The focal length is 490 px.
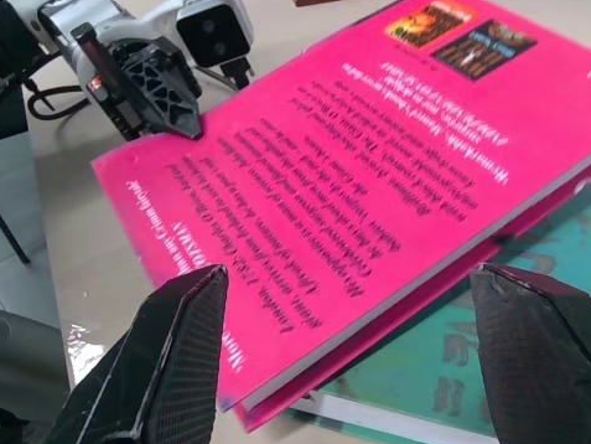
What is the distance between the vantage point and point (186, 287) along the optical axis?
3.38 inches

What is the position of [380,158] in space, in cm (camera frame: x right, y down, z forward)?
(4.1, -3.0, 23.4)

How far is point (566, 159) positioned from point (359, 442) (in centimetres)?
15.4

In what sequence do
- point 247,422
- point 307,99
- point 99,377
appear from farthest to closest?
point 307,99
point 247,422
point 99,377

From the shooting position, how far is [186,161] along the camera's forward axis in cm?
25.7

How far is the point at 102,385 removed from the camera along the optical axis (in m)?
0.065

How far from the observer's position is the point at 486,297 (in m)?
0.096

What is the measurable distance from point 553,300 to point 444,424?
0.413ft

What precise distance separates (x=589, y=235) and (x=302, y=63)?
7.15 inches

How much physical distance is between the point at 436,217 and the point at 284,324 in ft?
0.258

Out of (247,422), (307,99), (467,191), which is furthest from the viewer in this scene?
(307,99)

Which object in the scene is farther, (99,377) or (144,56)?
(144,56)

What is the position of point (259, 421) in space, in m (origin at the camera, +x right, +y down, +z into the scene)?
(-0.013, 0.073, 0.178)

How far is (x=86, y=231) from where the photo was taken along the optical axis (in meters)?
0.335

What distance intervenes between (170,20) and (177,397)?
1.025ft

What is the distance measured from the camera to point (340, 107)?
26.2 cm

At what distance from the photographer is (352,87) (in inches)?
10.66

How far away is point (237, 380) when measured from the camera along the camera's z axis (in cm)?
17.4

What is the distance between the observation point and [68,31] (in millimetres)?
335

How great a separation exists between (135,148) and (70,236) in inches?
4.10

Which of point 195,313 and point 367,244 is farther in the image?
point 367,244

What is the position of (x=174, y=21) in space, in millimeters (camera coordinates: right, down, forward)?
(-81, -134, 330)

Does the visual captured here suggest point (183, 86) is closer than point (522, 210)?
No
